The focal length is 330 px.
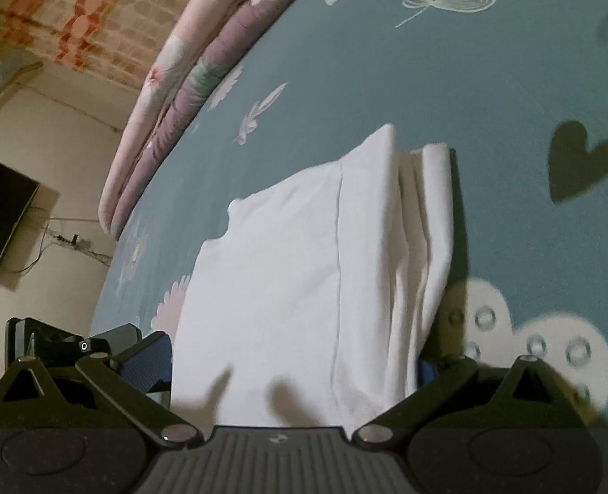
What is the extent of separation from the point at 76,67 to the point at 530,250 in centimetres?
329.6

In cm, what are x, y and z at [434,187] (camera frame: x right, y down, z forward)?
(5.4, -2.5, 13.0)

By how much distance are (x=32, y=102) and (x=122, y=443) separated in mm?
3217

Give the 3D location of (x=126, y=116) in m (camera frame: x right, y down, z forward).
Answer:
(-1.610, -1.229, 2.602)

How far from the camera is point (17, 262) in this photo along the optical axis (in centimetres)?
153.5

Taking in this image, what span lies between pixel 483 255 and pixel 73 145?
9.579ft

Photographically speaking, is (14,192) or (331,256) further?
(14,192)

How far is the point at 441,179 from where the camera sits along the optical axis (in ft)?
0.438

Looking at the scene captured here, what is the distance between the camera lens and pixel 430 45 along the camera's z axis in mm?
203

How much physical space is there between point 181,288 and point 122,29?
2.673 m

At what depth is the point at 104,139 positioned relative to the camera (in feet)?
7.857

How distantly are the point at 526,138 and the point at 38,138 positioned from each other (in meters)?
2.935

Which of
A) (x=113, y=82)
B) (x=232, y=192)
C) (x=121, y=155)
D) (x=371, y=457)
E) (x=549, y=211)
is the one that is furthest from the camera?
(x=113, y=82)

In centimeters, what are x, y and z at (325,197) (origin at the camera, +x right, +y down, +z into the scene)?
(1.2, -2.7, 18.4)

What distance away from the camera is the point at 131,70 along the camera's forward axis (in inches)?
89.69

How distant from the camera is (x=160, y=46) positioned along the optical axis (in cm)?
213.4

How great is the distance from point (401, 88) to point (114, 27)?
282.5cm

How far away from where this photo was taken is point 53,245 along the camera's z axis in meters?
1.781

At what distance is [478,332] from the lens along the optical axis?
4.48 inches

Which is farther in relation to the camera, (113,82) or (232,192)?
(113,82)

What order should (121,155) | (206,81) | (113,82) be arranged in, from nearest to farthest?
1. (206,81)
2. (121,155)
3. (113,82)

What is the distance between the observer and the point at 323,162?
0.831 ft
